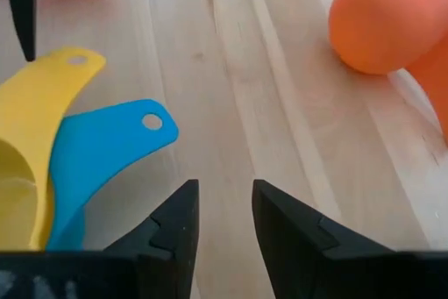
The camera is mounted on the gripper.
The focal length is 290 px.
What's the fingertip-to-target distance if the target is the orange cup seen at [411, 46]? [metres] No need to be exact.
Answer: 0.16 m
